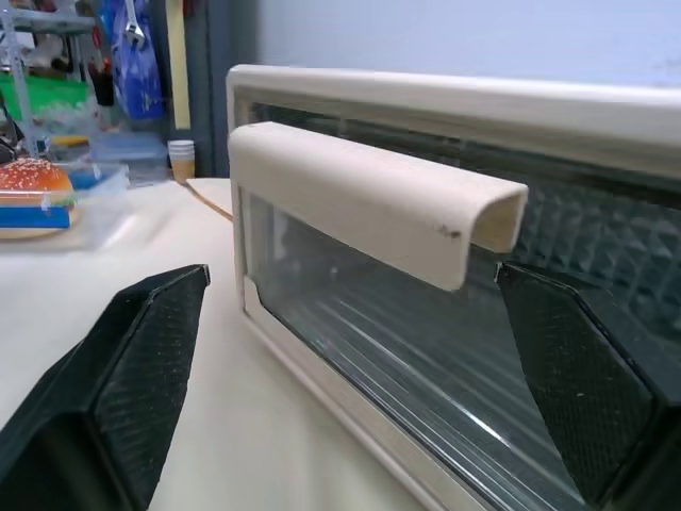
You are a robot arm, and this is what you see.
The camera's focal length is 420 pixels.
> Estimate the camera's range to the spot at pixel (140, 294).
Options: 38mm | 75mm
75mm
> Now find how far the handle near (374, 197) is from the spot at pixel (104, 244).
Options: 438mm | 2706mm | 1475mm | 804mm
438mm
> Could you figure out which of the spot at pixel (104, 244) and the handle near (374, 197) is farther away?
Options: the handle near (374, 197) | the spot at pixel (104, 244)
the spot at pixel (104, 244)
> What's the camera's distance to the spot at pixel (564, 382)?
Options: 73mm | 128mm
73mm
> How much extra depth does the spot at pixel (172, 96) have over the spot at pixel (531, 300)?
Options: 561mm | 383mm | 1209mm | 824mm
824mm
